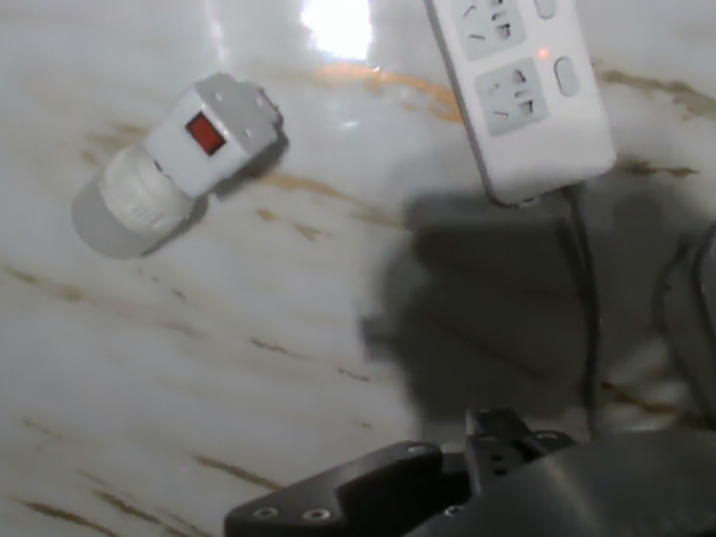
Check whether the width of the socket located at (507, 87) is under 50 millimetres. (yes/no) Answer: yes
